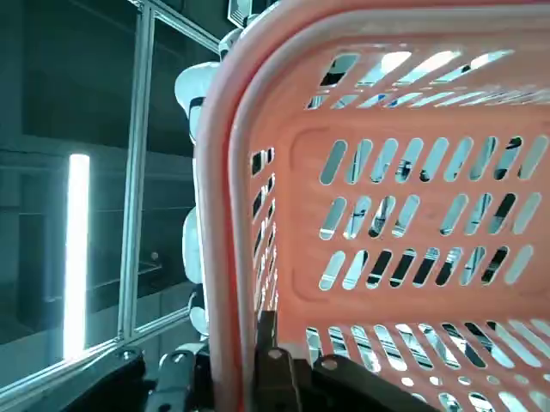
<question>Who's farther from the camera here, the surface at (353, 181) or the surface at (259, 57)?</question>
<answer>the surface at (353, 181)</answer>
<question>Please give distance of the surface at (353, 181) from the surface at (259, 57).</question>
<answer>17.7cm</answer>
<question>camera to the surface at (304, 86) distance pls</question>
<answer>15.4cm</answer>
